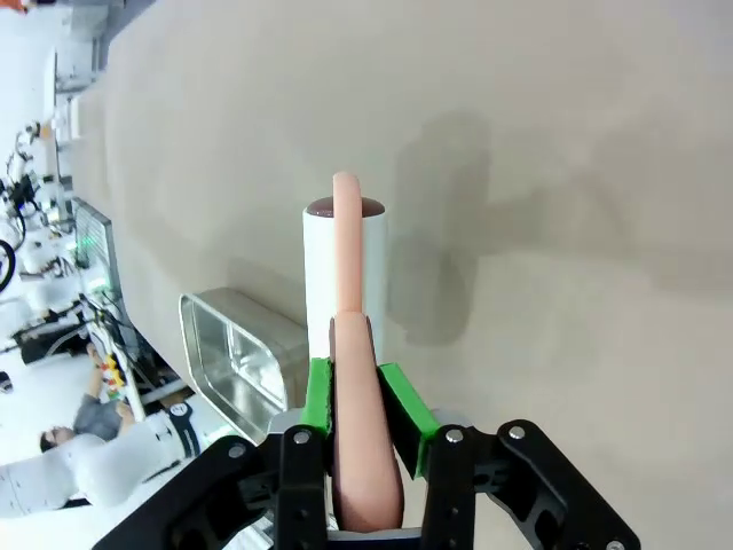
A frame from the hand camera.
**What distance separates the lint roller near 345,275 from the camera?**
0.17 m

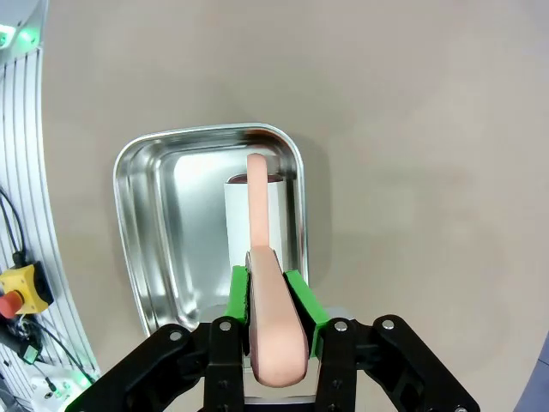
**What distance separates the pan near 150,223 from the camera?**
0.24 m

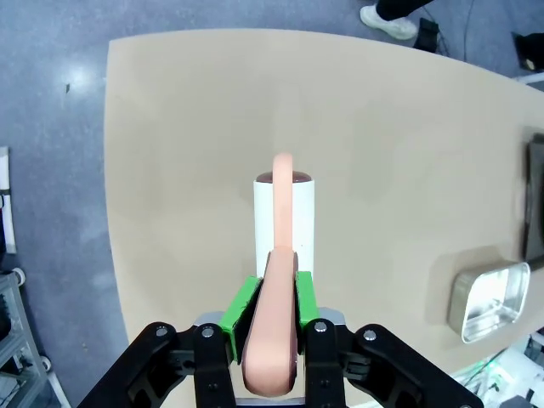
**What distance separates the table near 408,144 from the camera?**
0.41 m

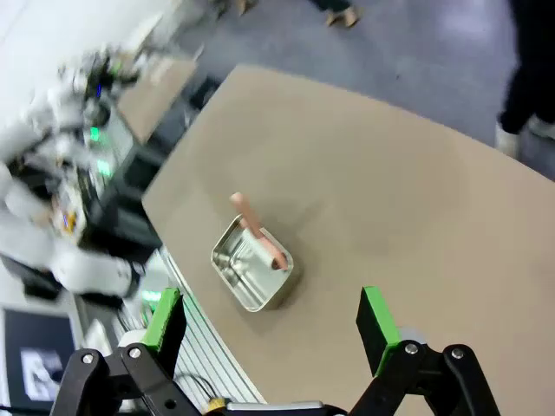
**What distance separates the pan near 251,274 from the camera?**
0.63 m

